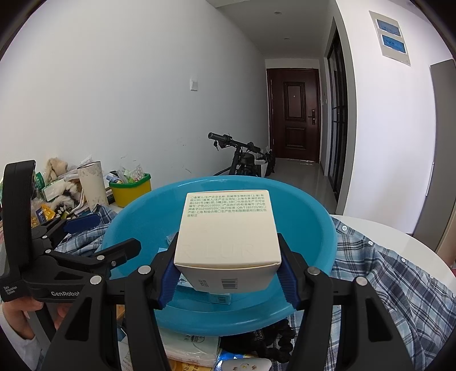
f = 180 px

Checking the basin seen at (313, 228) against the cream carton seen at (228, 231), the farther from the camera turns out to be the basin.
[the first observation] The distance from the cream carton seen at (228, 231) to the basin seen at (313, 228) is 18 cm.
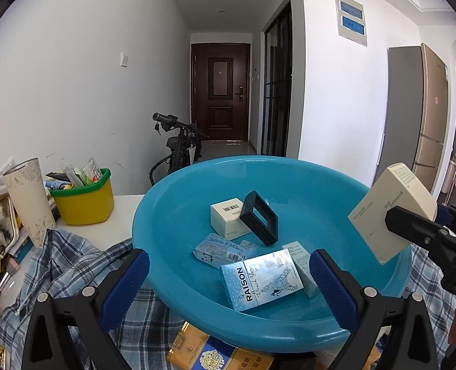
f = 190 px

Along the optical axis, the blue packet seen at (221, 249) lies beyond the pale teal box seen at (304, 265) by 3 cm.
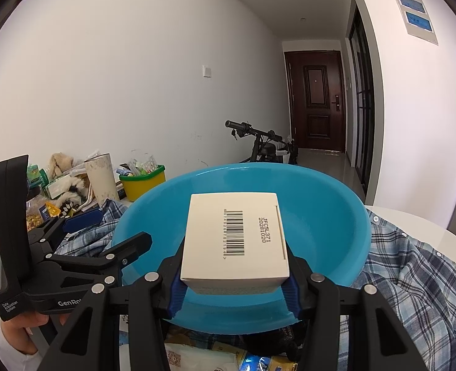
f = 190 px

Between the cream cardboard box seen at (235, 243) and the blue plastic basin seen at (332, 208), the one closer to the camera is the cream cardboard box.
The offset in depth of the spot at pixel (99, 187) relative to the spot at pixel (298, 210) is 10 cm.
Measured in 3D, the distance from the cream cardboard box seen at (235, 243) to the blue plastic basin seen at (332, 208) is 22 cm.
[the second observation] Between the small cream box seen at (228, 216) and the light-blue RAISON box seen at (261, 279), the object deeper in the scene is the small cream box.
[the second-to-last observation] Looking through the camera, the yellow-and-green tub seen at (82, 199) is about 29 cm away.
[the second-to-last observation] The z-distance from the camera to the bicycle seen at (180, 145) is 100 cm.
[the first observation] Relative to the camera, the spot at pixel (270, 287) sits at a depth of 23 cm.
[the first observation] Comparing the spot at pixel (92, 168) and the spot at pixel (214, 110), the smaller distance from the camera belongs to the spot at pixel (92, 168).
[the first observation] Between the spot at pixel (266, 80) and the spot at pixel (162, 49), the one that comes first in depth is the spot at pixel (162, 49).
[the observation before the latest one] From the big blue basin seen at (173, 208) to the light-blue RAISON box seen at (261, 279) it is 15 cm.
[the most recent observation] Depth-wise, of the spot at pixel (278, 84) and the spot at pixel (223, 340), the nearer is the spot at pixel (223, 340).
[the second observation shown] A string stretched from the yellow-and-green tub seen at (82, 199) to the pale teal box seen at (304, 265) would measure 39 cm.
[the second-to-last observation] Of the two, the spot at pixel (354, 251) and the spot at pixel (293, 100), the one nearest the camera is the spot at pixel (354, 251).
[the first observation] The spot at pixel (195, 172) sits 141 cm from the camera.
